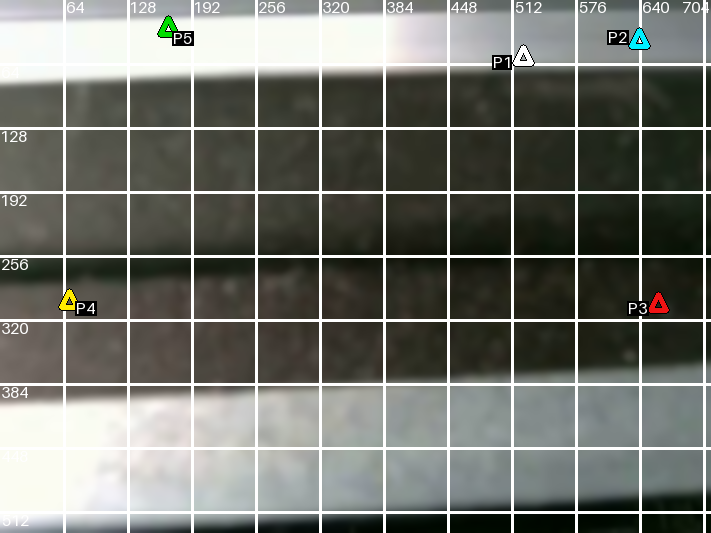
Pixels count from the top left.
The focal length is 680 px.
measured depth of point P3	2.8 cm
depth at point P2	22.8 cm
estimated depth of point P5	23.0 cm
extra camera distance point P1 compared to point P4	19.8 cm
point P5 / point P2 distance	15.8 cm
